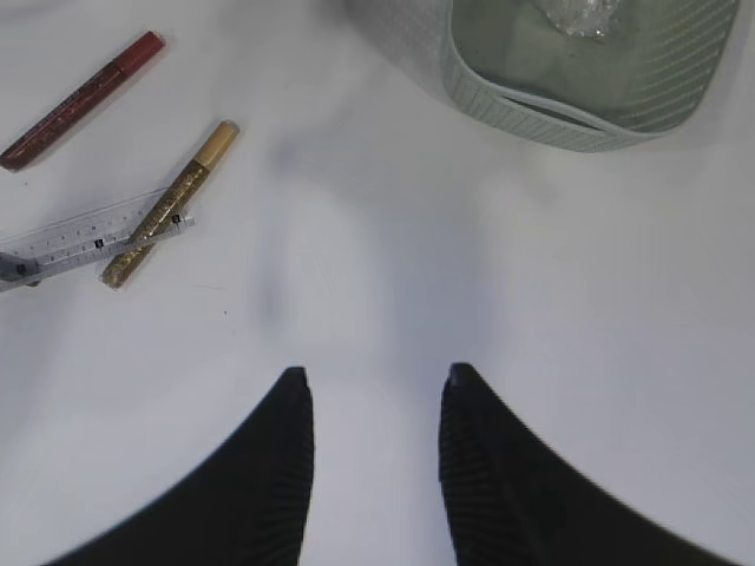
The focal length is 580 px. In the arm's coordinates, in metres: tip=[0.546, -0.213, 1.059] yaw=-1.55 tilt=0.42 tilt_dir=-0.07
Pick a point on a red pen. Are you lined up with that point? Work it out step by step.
Red pen: pixel (84, 101)
Going straight down, the gripper lands at: (351, 296)
Offset right in the image ≈ -0.173 m
Offset up in the image ≈ 0.129 m
Image right, in the arm's axes = (cos(yaw), sin(yaw)) = (cos(-1.55), sin(-1.55)) = (0.021, -1.000)
Image up, in the arm's axes = (-sin(yaw), cos(yaw)) = (1.000, 0.021)
Move = offset right × image right + offset up × image up = -0.173 × (0.021, -1.000) + 0.129 × (1.000, 0.021) = (0.125, 0.176) m
New position = tip + move = (0.546, -0.213) + (0.125, 0.176) = (0.671, -0.037) m
Distance to move = √(0.125² + 0.176²) = 0.216 m
Lined up (within 0.02 m)? 0.216 ≥ 0.02, so no
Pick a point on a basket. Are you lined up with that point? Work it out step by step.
Basket: pixel (565, 111)
Going straight down, the gripper lands at: (351, 296)
Offset right in the image ≈ 0.113 m
Offset up in the image ≈ 0.103 m
Image right, in the arm's axes = (cos(yaw), sin(yaw)) = (cos(-1.55), sin(-1.55)) = (0.021, -1.000)
Image up, in the arm's axes = (-sin(yaw), cos(yaw)) = (1.000, 0.021)
Move = offset right × image right + offset up × image up = 0.113 × (0.021, -1.000) + 0.103 × (1.000, 0.021) = (0.105, -0.111) m
New position = tip + move = (0.546, -0.213) + (0.105, -0.111) = (0.651, -0.324) m
Distance to move = √(0.105² + (-0.111)²) = 0.153 m
Lined up (within 0.02 m)? 0.153 ≥ 0.02, so no
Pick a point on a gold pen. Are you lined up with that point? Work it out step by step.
Gold pen: pixel (171, 201)
Going straight down, the gripper lands at: (351, 296)
Offset right in the image ≈ -0.116 m
Offset up in the image ≈ 0.063 m
Image right, in the arm's axes = (cos(yaw), sin(yaw)) = (cos(-1.55), sin(-1.55)) = (0.021, -1.000)
Image up, in the arm's axes = (-sin(yaw), cos(yaw)) = (1.000, 0.021)
Move = offset right × image right + offset up × image up = -0.116 × (0.021, -1.000) + 0.063 × (1.000, 0.021) = (0.061, 0.117) m
New position = tip + move = (0.546, -0.213) + (0.061, 0.117) = (0.607, -0.096) m
Distance to move = √(0.061² + 0.117²) = 0.132 m
Lined up (within 0.02 m)? 0.132 ≥ 0.02, so no
